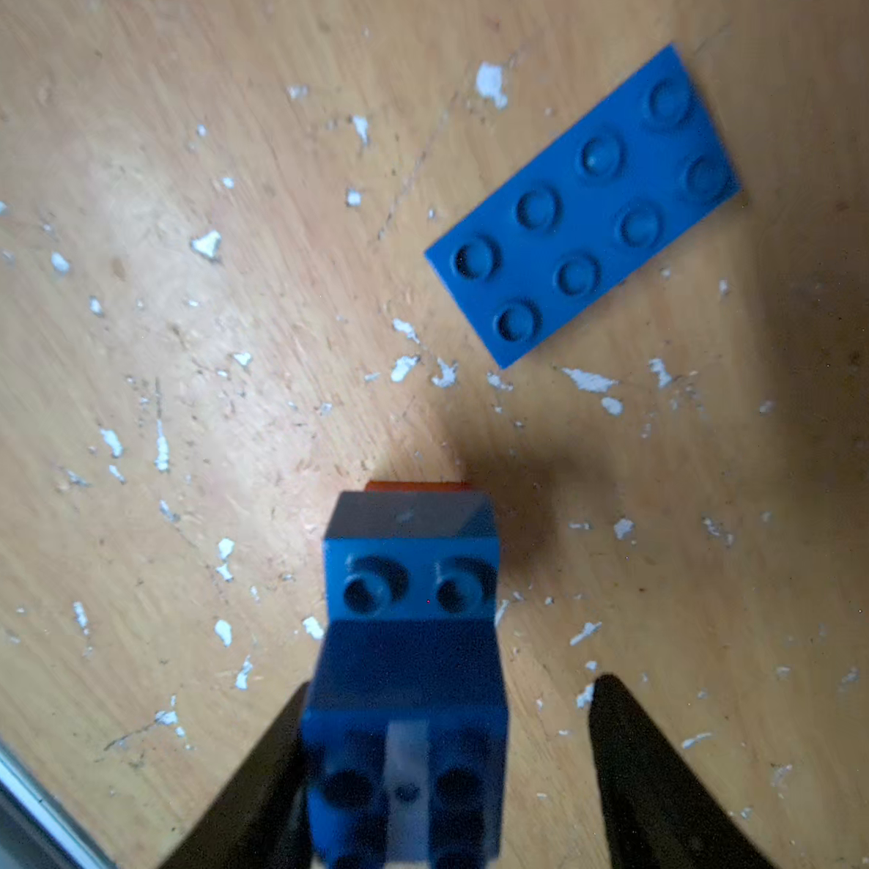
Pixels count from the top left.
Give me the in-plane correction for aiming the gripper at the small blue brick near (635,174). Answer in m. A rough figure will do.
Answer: Right: 0.04 m, then up: 0.09 m
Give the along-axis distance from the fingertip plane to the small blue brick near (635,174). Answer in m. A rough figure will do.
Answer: 0.05 m
